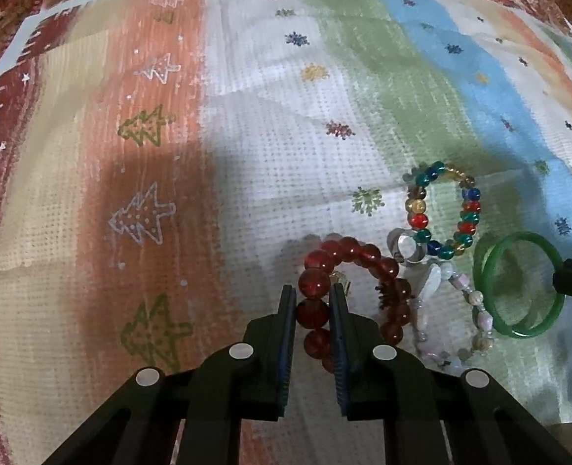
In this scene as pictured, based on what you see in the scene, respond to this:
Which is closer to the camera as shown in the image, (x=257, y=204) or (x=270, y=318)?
(x=270, y=318)

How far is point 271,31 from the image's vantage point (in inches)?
9.46

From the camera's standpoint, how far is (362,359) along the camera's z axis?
75 mm

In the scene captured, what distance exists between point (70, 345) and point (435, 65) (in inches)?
14.76

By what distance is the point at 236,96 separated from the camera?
0.20m

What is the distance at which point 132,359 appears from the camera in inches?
5.23

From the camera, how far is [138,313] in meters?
0.14

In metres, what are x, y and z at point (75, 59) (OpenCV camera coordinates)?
(-0.218, -0.169, 0.214)

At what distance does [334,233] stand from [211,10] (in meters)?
0.27

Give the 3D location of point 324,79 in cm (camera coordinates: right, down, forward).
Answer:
(2.9, -12.1, 21.8)

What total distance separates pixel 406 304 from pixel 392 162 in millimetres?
97

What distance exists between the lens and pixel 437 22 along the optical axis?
29.2cm

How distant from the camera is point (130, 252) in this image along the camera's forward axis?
154 mm

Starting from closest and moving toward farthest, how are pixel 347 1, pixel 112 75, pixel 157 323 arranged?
pixel 157 323, pixel 112 75, pixel 347 1

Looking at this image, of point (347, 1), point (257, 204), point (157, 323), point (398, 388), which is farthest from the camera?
point (347, 1)

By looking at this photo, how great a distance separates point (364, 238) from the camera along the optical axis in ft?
0.56

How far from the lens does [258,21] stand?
9.69 inches

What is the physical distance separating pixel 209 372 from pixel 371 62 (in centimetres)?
26.9

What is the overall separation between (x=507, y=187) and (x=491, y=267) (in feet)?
0.26

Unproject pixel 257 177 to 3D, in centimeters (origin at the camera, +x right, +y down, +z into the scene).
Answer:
(-1.7, -3.3, 17.8)

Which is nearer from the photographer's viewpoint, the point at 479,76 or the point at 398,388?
the point at 398,388

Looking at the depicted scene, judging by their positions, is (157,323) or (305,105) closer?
(157,323)
